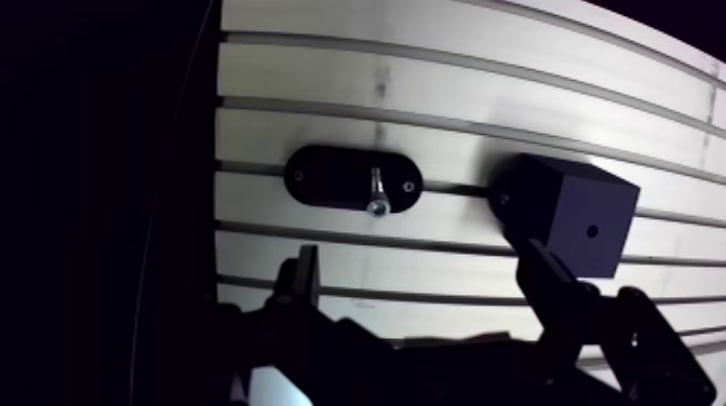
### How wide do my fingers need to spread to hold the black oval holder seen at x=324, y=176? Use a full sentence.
The width across the black oval holder seen at x=324, y=176 works out to 4.5 centimetres.

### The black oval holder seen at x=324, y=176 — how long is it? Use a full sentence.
Lengthwise, the black oval holder seen at x=324, y=176 comes in at around 10.6 centimetres.

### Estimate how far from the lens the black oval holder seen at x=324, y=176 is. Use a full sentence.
Looking through the camera, the black oval holder seen at x=324, y=176 is about 30.0 centimetres away.

